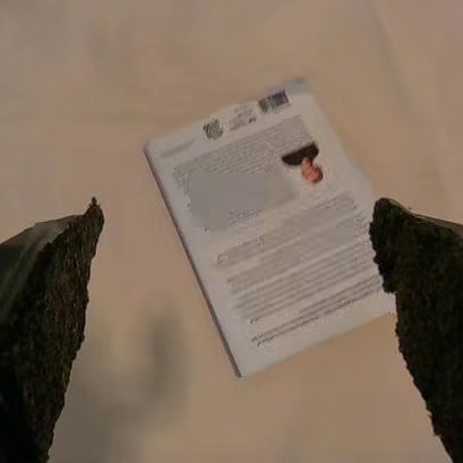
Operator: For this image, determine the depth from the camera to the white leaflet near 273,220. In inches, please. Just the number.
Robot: 13.3
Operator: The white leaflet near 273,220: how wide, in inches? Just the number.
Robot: 5.8
